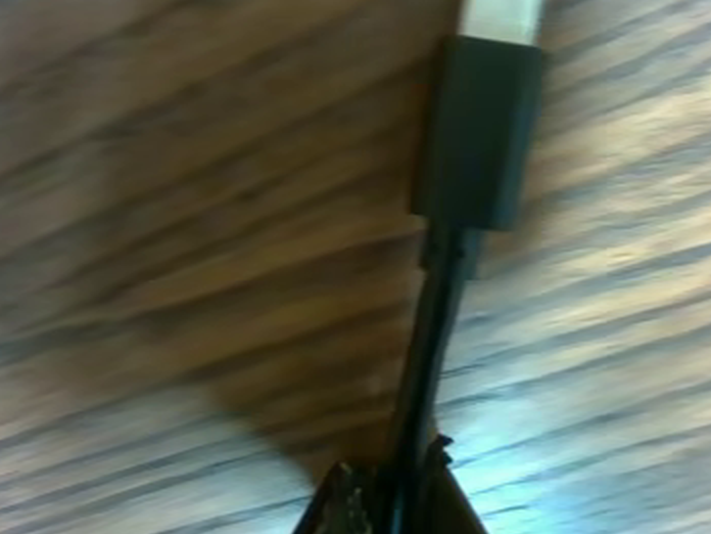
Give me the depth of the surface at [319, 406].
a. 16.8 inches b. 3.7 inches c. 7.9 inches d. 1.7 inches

b

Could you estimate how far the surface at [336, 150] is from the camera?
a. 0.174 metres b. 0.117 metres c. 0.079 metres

c

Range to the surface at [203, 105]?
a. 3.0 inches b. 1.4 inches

a

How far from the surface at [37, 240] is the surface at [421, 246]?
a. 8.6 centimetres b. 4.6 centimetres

b

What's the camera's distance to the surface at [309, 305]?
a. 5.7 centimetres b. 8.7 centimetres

b

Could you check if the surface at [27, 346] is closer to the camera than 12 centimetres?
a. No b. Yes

b

